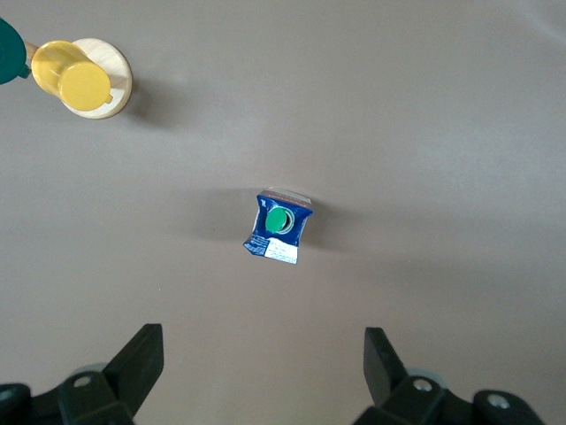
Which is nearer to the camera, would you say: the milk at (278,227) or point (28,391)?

Point (28,391), by the look of it.

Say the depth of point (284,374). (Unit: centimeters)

65.1 centimeters from the camera.

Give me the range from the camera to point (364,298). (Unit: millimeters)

Close to 625 millimeters.

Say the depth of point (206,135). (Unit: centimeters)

That's 59.4 centimeters.

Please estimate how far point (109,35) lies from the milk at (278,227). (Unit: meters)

That's roughly 0.465 meters.

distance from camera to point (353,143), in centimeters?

It's roughly 58.7 centimeters from the lens.

